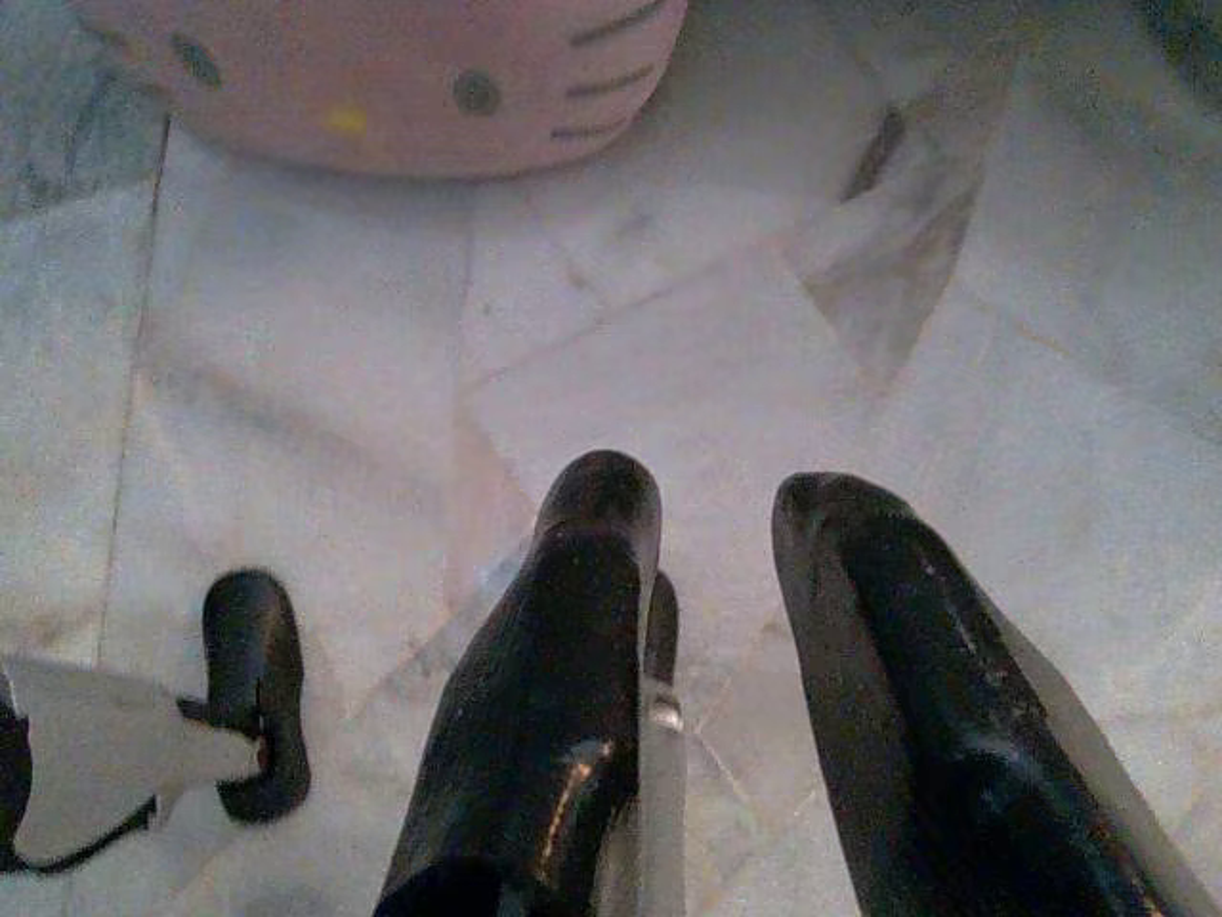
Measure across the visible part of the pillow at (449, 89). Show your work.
Physical size ~ 36.9 cm
Endpoints: (157, 89), (653, 89)
Size in pixels = 653 - 157 = 496 px
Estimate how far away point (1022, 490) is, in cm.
65.2
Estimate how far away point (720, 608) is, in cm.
62.9
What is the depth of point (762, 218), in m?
0.662
